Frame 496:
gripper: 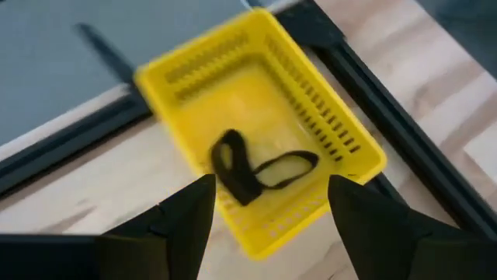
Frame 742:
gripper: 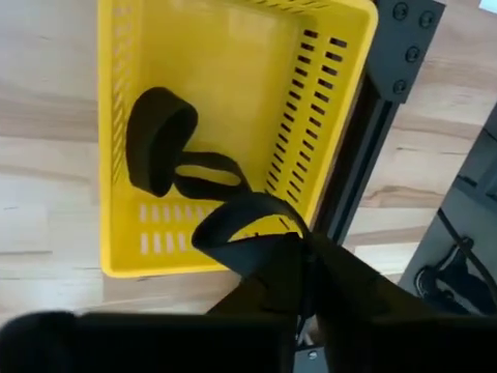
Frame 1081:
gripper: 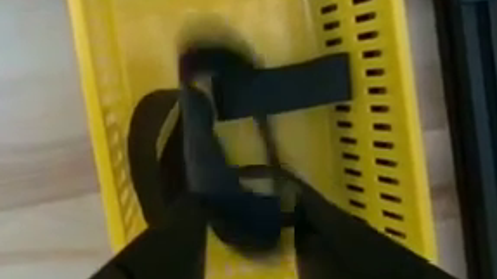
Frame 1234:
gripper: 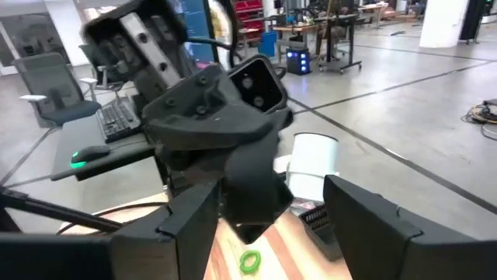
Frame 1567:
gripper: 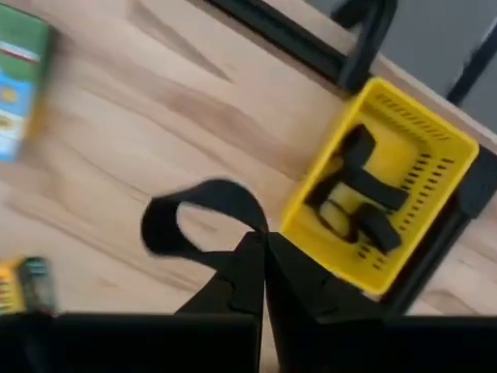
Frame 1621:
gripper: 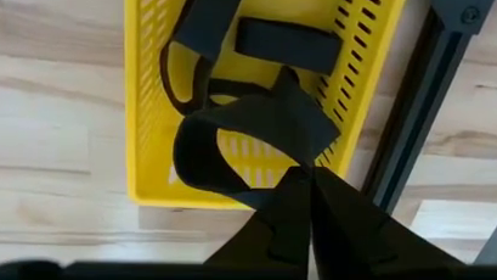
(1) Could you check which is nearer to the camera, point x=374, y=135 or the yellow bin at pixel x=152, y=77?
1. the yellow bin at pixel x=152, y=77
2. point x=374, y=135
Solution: 1. the yellow bin at pixel x=152, y=77
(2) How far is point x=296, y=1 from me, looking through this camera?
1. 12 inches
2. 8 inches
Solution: 2. 8 inches
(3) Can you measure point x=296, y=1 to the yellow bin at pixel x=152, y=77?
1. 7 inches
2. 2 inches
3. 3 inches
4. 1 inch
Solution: 3. 3 inches
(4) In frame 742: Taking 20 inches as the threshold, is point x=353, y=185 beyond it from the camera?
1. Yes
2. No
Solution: 2. No
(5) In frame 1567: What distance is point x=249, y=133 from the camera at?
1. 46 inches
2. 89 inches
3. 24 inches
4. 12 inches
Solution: 4. 12 inches
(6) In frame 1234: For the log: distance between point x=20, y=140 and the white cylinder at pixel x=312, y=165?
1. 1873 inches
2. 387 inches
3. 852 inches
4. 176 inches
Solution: 4. 176 inches
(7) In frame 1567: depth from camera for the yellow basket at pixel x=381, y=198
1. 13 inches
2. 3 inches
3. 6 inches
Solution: 1. 13 inches
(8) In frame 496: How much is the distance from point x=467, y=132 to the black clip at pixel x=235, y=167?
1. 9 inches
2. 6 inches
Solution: 1. 9 inches
